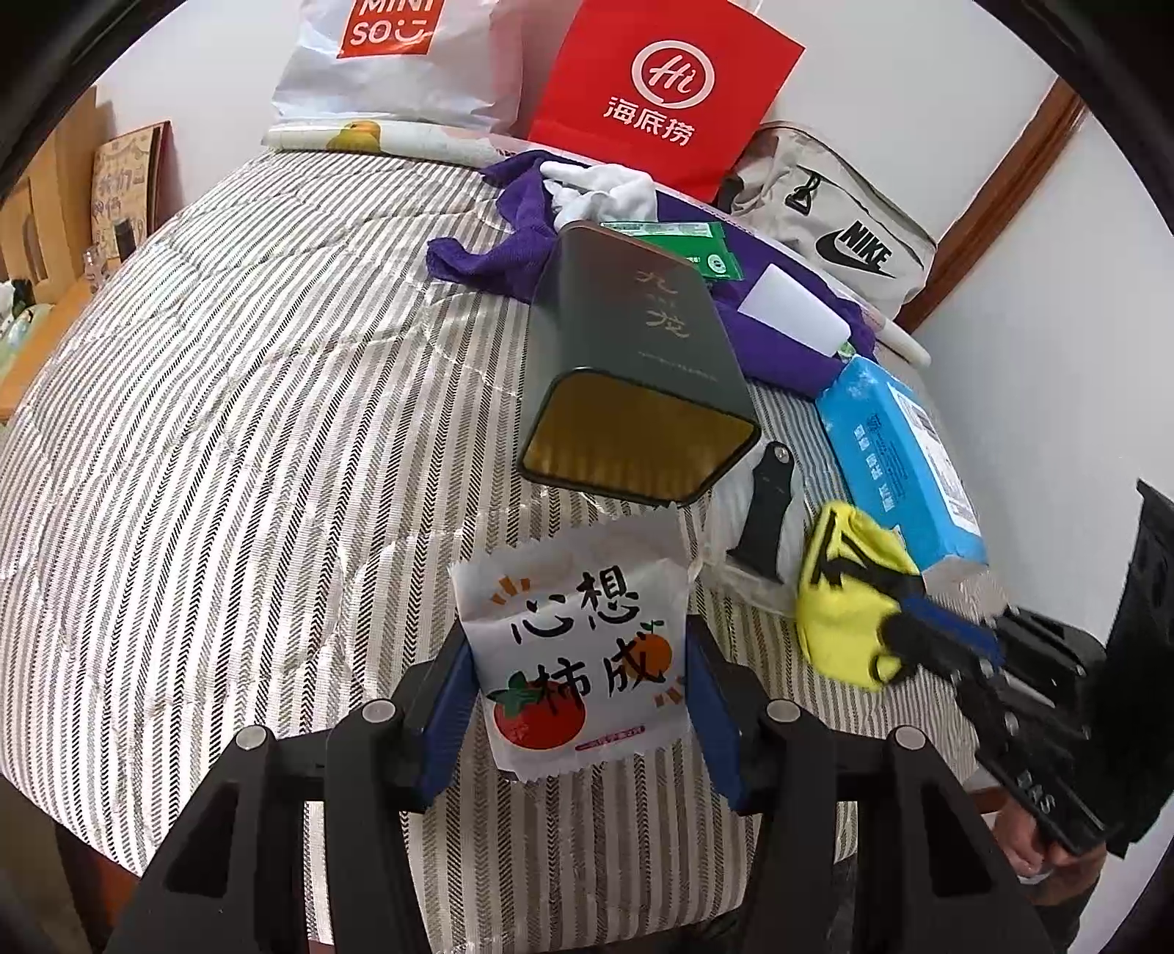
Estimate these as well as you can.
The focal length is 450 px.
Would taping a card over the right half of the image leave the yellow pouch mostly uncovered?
no
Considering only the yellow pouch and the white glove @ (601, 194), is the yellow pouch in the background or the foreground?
the foreground
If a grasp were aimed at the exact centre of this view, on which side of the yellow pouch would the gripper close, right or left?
left
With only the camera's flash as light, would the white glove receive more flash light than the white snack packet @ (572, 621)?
no
